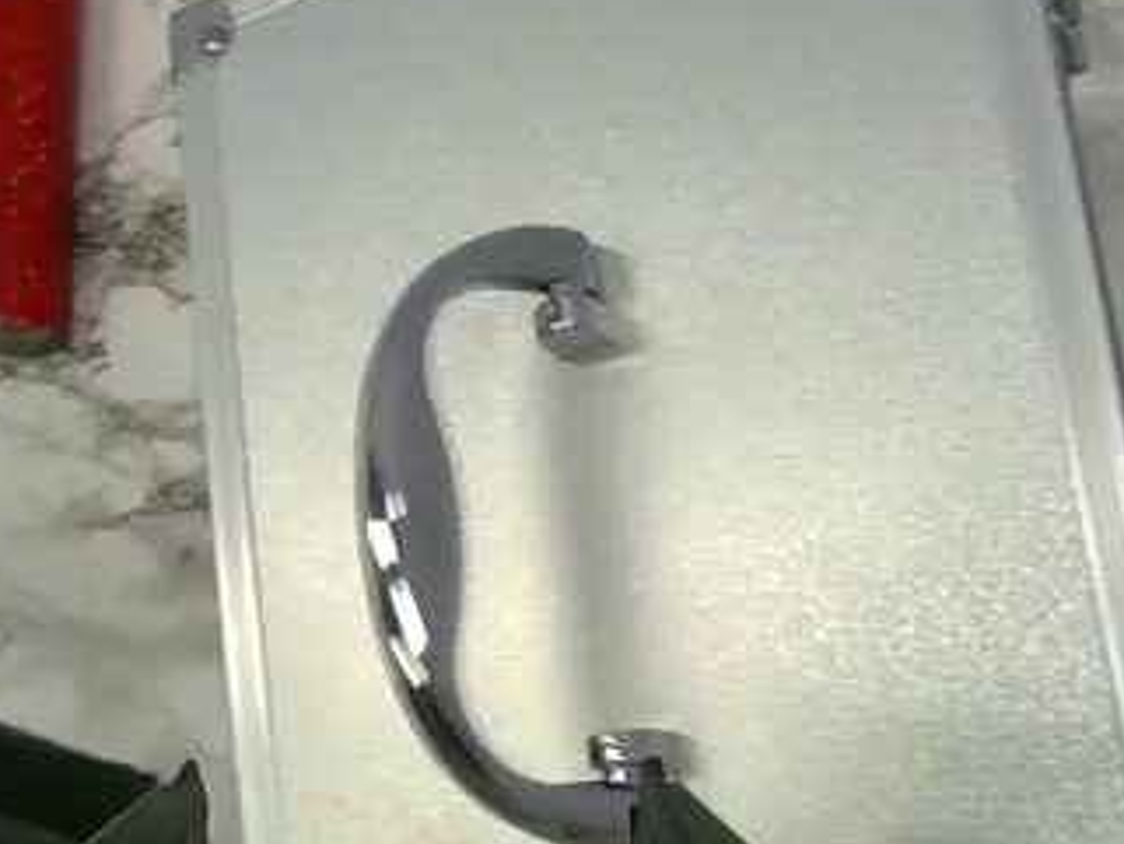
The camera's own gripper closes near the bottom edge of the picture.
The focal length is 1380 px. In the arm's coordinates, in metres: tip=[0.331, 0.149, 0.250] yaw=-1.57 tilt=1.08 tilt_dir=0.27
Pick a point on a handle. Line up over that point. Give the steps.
Handle: pixel (12, 187)
Spot straight below the gripper: (620, 815)
Offset right in the image ≈ -0.265 m
Offset up in the image ≈ 0.217 m
Image right, in the arm's axes = (cos(yaw), sin(yaw)) = (cos(-1.57), sin(-1.57)) = (0.001, -1.000)
Image up, in the arm's axes = (-sin(yaw), cos(yaw)) = (1.000, 0.001)
Move = offset right · image right + offset up · image up = -0.265 · (0.001, -1.000) + 0.217 · (1.000, 0.001) = (0.217, 0.265) m
Target = tip + move = (0.331, 0.149) + (0.217, 0.265) = (0.548, 0.414) m
Distance to move = √(0.217² + 0.265²) = 0.343 m
Lined up before the move (within 0.02 m)? 0.343 ≥ 0.02, so no
